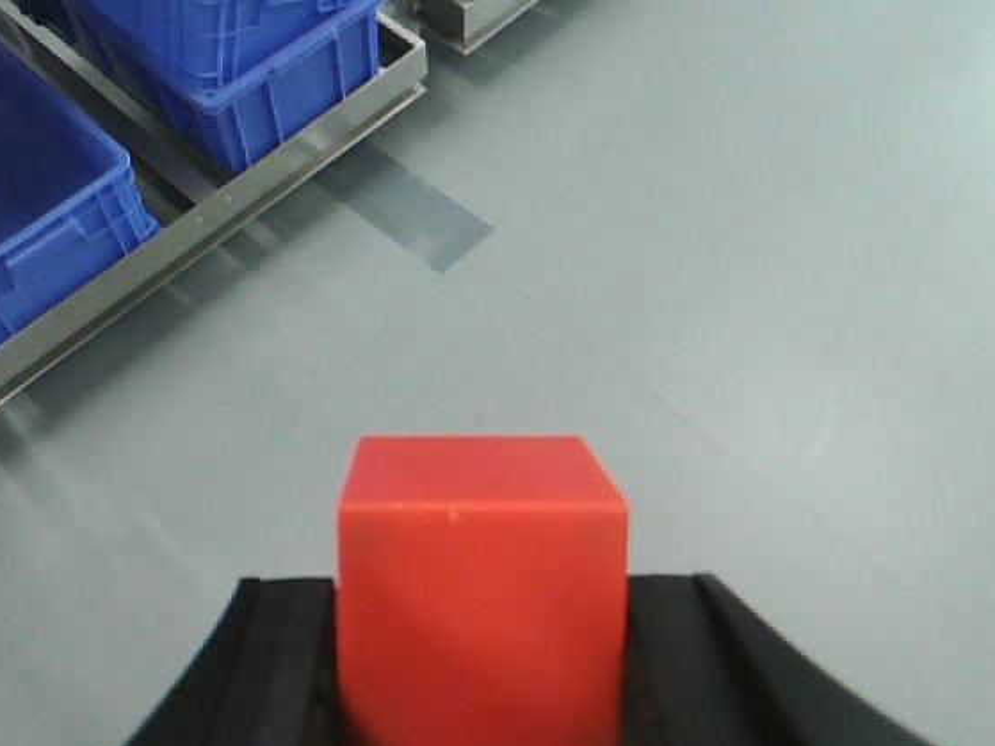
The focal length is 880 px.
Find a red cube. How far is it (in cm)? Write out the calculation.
Position in the image: (483, 600)
Edge pixels: (337, 603), (625, 603)
Apparent span = 625 - 337 = 288 px
Real span ~ 3.8 cm
Depth = focal length * real span / apparent span = 880 * 3.8 / 288 = 11.6 cm
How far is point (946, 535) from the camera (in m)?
1.149
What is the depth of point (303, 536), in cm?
124.0
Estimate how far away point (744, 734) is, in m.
0.098
